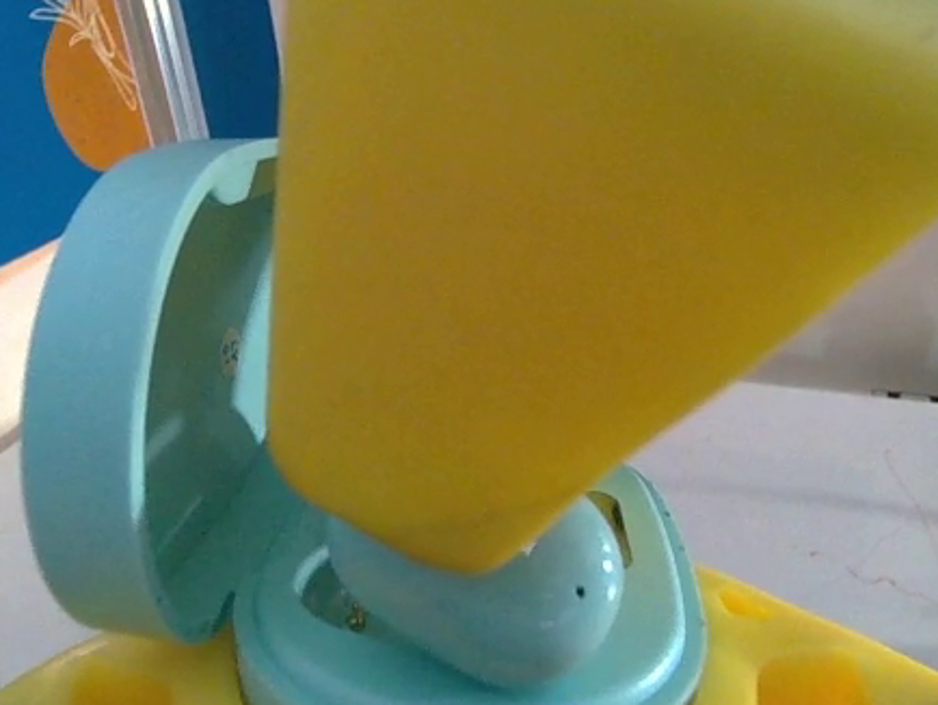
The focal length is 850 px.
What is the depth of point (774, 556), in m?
0.48
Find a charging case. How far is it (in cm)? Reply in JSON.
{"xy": [169, 526], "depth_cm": 7.2}
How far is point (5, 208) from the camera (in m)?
0.68
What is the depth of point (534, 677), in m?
0.06
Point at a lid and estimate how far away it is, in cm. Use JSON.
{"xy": [126, 347], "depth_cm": 5.1}
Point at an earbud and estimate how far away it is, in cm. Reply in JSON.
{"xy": [487, 634], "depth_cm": 5.9}
